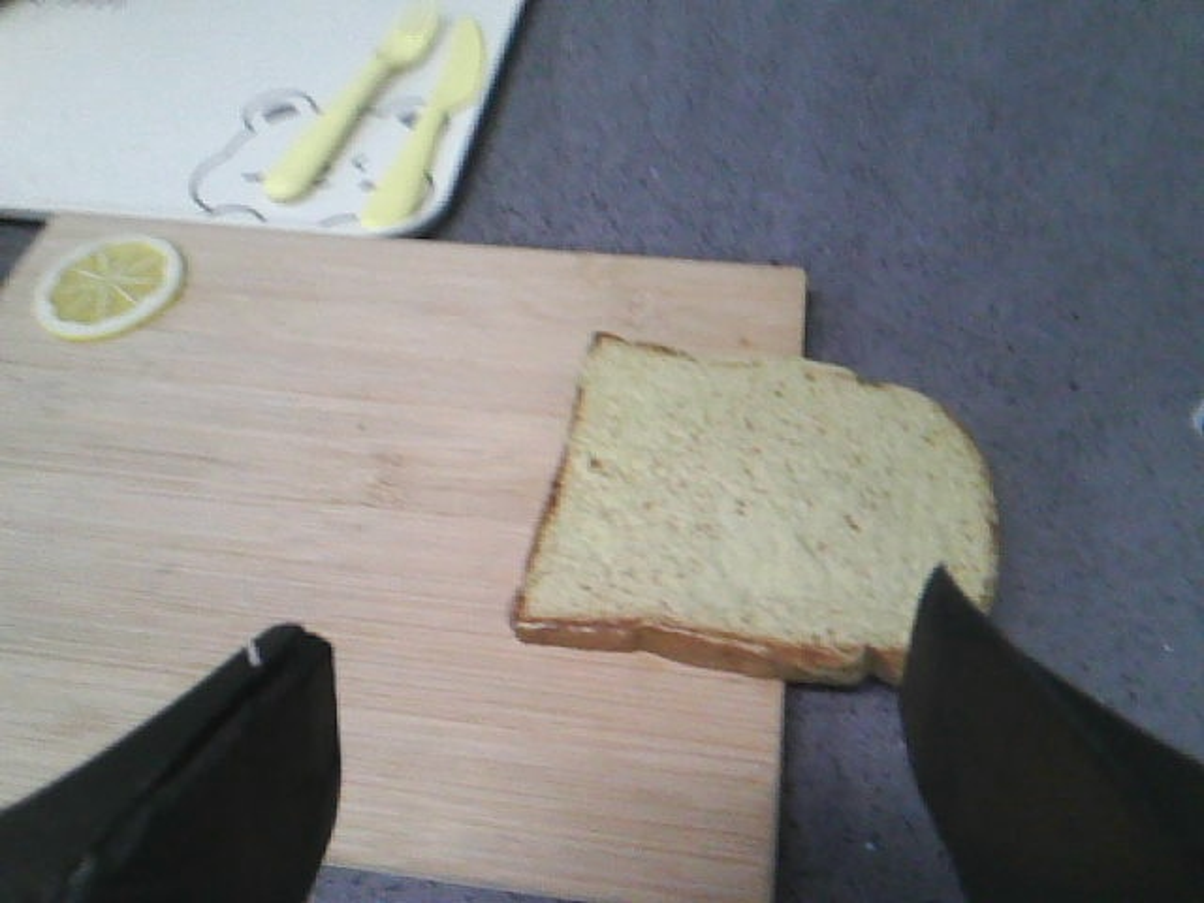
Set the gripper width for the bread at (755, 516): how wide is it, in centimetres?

Approx. 13.9 cm.

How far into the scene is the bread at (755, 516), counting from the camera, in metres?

Approx. 0.296 m.

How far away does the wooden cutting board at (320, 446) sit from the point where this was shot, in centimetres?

Approx. 33.7 cm.

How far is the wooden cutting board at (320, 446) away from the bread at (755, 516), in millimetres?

Approx. 158 mm.

